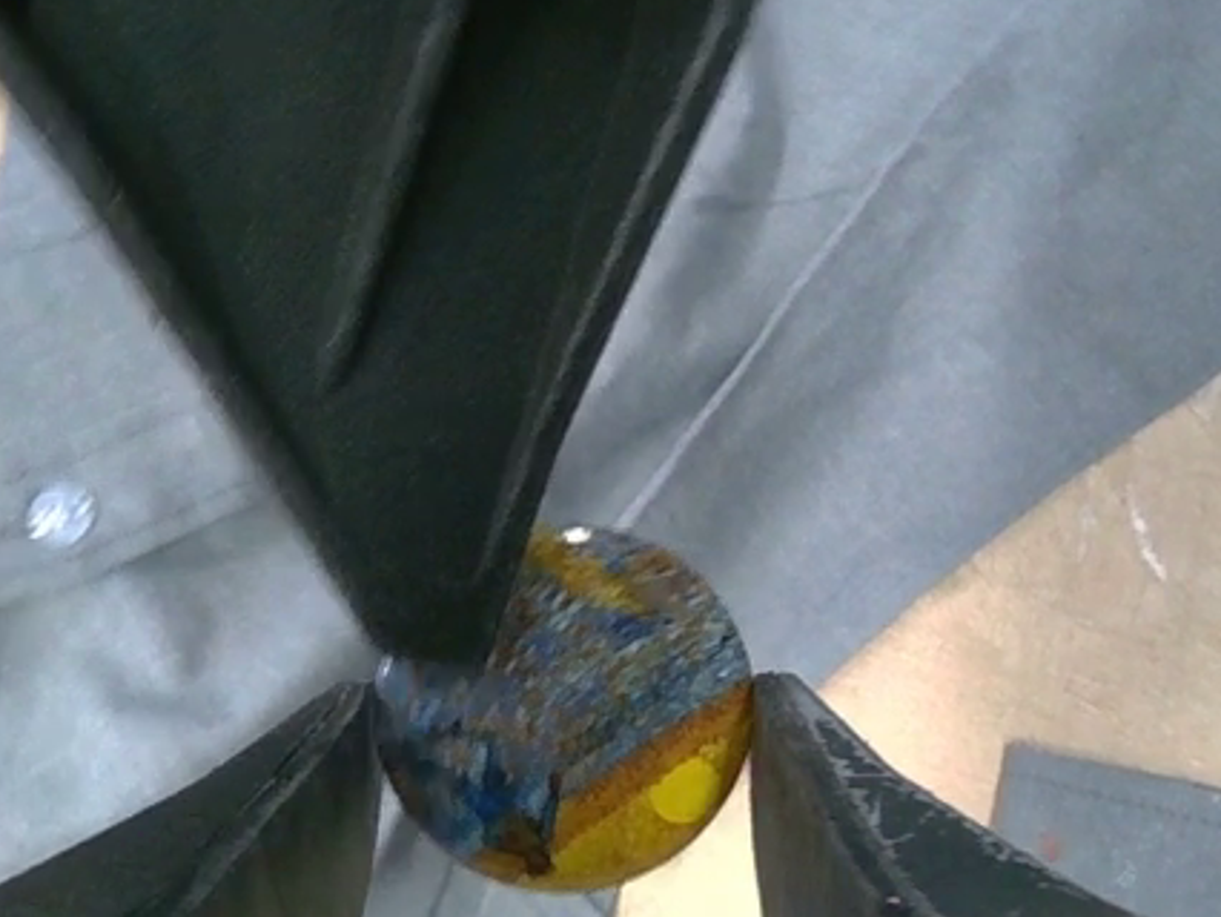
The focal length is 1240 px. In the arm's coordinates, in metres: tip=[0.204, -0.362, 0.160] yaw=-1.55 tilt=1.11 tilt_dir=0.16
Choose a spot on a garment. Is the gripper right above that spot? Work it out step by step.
Garment: at (1156, 21)
Spot straight below the gripper: (567, 701)
Gap right in the image ≈ 0.099 m
Gap up in the image ≈ 0.162 m
Image right, in the arm's axes = (cos(yaw), sin(yaw)) = (cos(-1.55), sin(-1.55)) = (0.021, -1.000)
Image up, in the arm's axes = (-sin(yaw), cos(yaw)) = (1.000, 0.021)
Move = gap right × image right + gap up × image up = 0.099 × (0.021, -1.000) + 0.162 × (1.000, 0.021) = (0.164, -0.096) m
Target = tip + move = (0.204, -0.362) + (0.164, -0.096) = (0.368, -0.458) m
Length of the move = √(0.164² + (-0.096)²) = 0.190 m
Lined up (within 0.02 m)? 0.190 ≥ 0.02, so no
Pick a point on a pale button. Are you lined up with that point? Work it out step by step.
Pale button: at (61, 511)
Spot straight below the gripper: (567, 701)
Gap right in the image ≈ -0.125 m
Gap up in the image ≈ 0.045 m
Image right, in the arm's axes = (cos(yaw), sin(yaw)) = (cos(-1.55), sin(-1.55)) = (0.021, -1.000)
Image up, in the arm's axes = (-sin(yaw), cos(yaw)) = (1.000, 0.021)
Move = gap right × image right + gap up × image up = -0.125 × (0.021, -1.000) + 0.045 × (1.000, 0.021) = (0.042, 0.126) m
Target = tip + move = (0.204, -0.362) + (0.042, 0.126) = (0.246, -0.236) m
Length of the move = √(0.042² + 0.126²) = 0.133 m
Lined up (within 0.02 m)? 0.133 ≥ 0.02, so no
